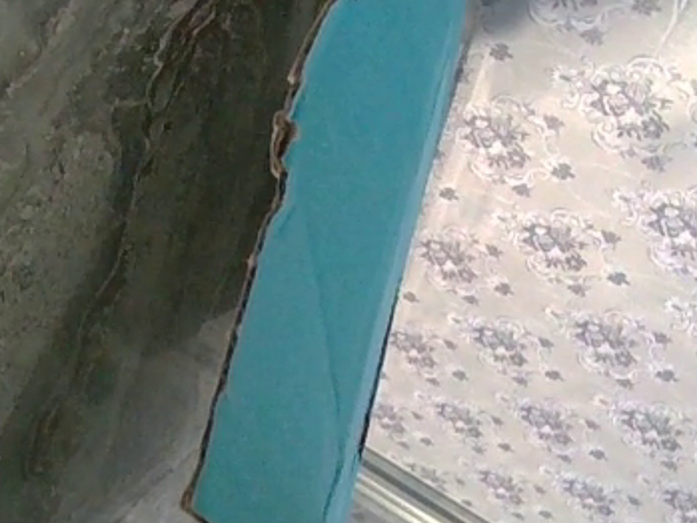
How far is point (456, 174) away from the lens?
22.12 inches

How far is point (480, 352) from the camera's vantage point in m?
0.658

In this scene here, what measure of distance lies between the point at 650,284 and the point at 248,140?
0.357m

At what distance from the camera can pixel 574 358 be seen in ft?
1.997

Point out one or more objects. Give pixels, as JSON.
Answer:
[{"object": "sheet", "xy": [334, 336]}]

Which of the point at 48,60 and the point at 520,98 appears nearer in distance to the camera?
the point at 48,60

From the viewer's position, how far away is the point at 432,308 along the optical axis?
654 mm

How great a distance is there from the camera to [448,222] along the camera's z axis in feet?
1.936

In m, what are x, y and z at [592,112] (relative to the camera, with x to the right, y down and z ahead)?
(0.144, -0.088, 0.486)

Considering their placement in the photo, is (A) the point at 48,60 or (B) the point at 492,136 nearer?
(A) the point at 48,60

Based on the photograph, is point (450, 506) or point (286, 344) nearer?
point (286, 344)

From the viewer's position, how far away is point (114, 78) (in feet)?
0.624

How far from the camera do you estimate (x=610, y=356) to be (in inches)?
23.25

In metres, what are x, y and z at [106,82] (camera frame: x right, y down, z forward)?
(-0.058, -0.043, 0.188)

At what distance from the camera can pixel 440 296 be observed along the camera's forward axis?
64.2 centimetres

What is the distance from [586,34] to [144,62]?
32.9 cm

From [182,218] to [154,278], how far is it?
0.022 metres
